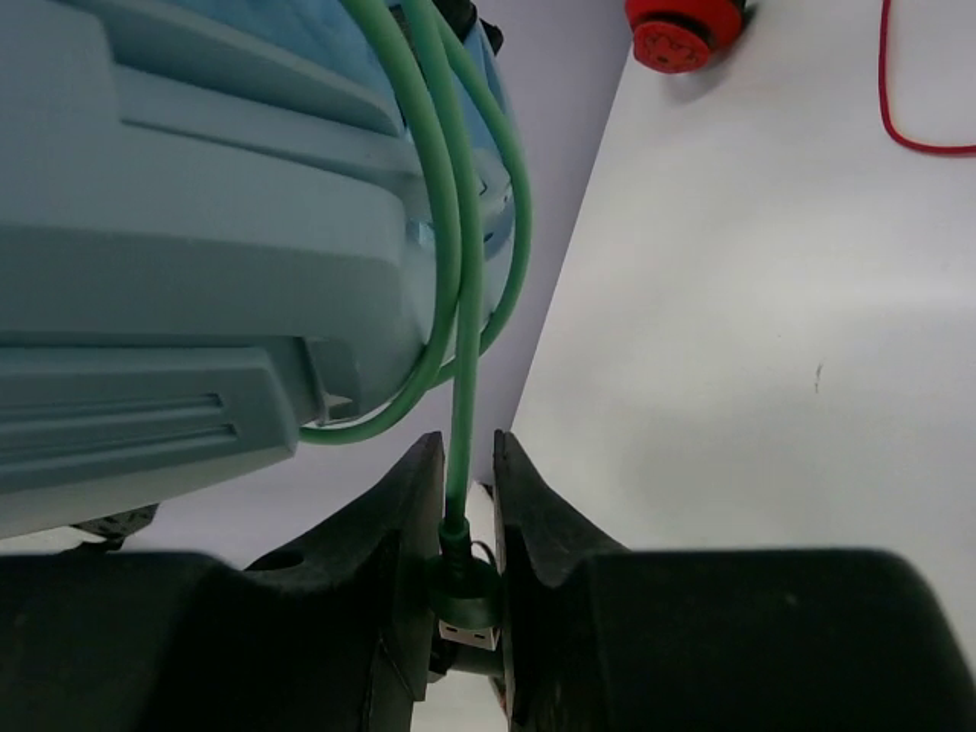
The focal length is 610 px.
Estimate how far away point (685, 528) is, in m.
0.35
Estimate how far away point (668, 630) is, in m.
0.03
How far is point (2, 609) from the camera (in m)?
0.03
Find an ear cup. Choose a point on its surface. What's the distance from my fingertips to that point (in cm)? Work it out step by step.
Where the fingertips would meet: at (469, 448), depth ≈ 14.9 cm
Ear cup: at (679, 34), depth ≈ 42.3 cm
Forward = object depth - fingertip depth = 42.3 - 14.9 = 27.4 cm
Right of the fingertips ≈ 13.9 cm
Down from the fingertips ≈ -25.8 cm
Distance = √(forward² + right² + down²) = √(27.4² + 13.9² + (-25.8)²) = 40.1 cm
